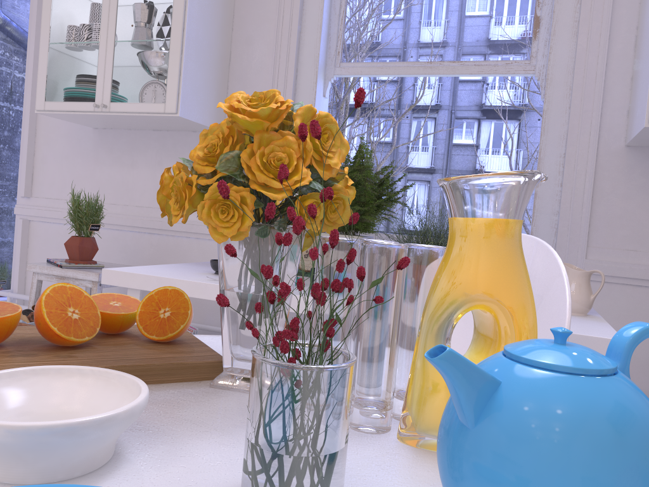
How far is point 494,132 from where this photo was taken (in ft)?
18.3

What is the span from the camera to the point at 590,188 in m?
2.24

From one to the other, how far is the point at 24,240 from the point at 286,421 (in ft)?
10.9

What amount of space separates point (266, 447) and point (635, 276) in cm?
219

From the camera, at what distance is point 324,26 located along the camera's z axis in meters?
2.70

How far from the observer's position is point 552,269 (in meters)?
1.01

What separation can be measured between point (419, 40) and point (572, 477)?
2.59m

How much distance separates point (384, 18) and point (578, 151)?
110 centimetres

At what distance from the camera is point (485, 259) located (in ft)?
1.68

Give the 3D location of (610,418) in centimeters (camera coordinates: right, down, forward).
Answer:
(15, 9, 30)

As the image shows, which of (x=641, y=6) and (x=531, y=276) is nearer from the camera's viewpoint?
(x=531, y=276)

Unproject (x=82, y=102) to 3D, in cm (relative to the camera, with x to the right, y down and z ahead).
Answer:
(-112, -66, 261)

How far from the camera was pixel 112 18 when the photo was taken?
2553 mm

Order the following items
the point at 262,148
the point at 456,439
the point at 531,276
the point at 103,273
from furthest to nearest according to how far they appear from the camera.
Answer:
the point at 103,273
the point at 531,276
the point at 262,148
the point at 456,439

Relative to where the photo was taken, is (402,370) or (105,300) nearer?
(402,370)

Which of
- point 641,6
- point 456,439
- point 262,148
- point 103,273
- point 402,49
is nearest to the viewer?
point 456,439

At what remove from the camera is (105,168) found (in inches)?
120

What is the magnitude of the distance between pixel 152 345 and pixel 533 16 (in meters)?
2.36

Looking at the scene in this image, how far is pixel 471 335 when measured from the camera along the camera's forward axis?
1209mm

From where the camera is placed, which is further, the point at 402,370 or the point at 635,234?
the point at 635,234

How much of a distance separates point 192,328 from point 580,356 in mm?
2289

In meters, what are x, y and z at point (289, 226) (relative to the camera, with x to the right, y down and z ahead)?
(-0.04, -0.02, 0.62)

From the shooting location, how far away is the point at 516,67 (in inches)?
97.2
